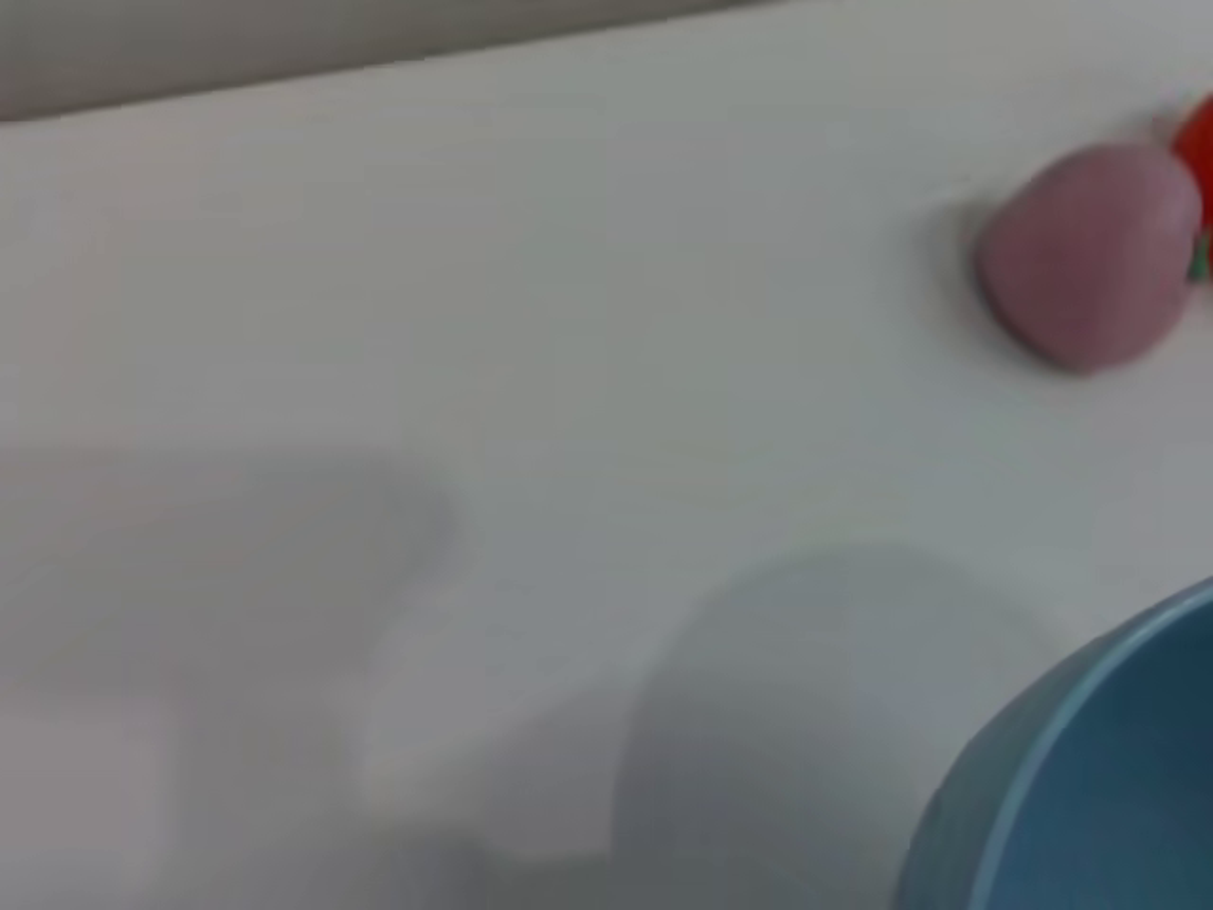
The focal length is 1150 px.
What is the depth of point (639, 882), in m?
0.24
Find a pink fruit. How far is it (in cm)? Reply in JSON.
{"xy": [1090, 256], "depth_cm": 32.2}
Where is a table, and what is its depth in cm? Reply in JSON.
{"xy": [476, 285], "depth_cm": 29.8}
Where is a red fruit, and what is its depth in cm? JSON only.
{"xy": [1194, 143], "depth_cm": 39.2}
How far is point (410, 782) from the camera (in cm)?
23.6
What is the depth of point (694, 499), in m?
0.29
